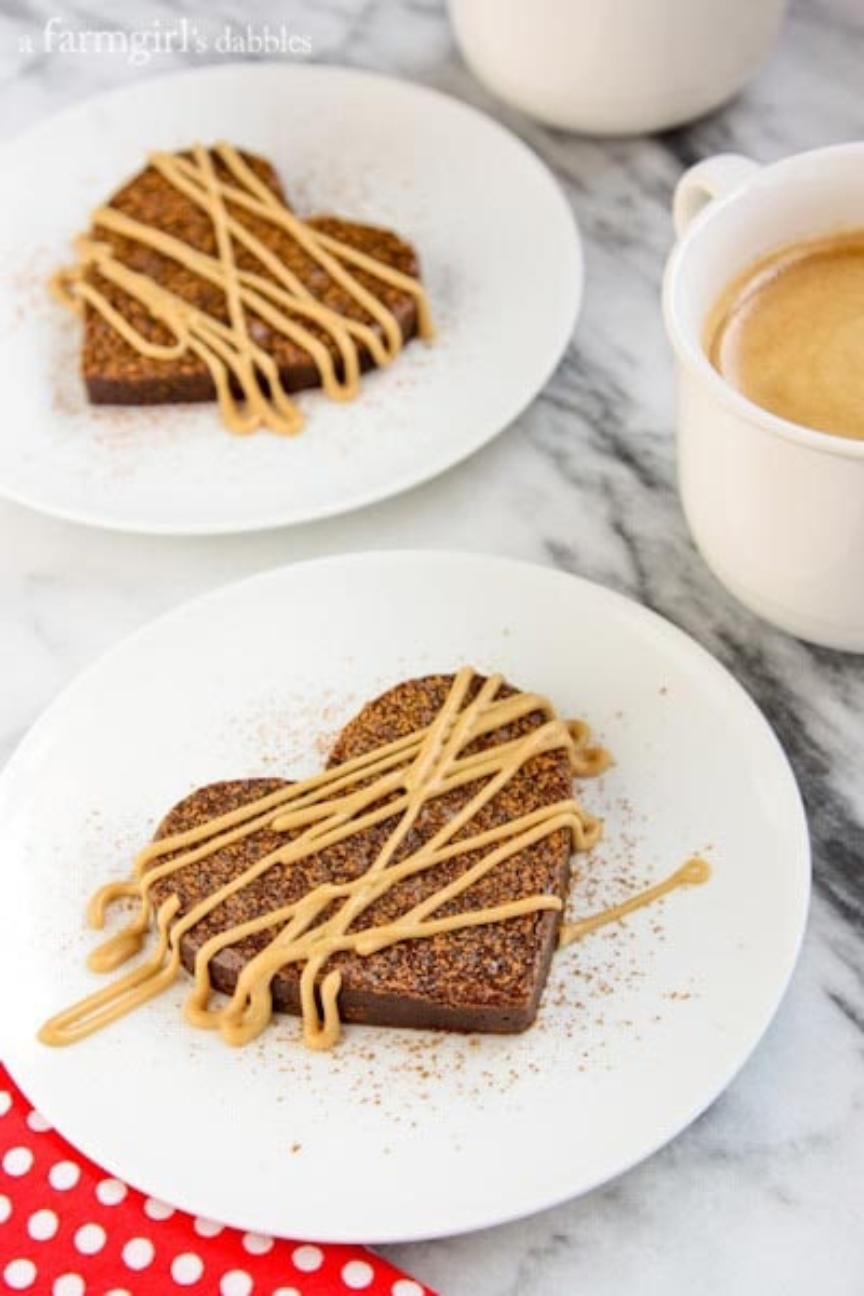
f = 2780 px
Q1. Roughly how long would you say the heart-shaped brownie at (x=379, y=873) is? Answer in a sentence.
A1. In the real world, the longest dimension of the heart-shaped brownie at (x=379, y=873) is about 11.6 cm.

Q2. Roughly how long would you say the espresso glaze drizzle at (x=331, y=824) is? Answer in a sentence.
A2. In the real world, the longest dimension of the espresso glaze drizzle at (x=331, y=824) is about 12.6 cm.

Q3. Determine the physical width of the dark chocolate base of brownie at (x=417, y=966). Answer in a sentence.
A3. Measured across, the dark chocolate base of brownie at (x=417, y=966) comes to 7.8 cm.

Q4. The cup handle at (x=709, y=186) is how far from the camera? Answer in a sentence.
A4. The distance between the lens and the cup handle at (x=709, y=186) is 58.6 cm.

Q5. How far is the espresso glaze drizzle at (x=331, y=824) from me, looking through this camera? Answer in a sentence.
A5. The camera is separated from the espresso glaze drizzle at (x=331, y=824) by 56.1 cm.

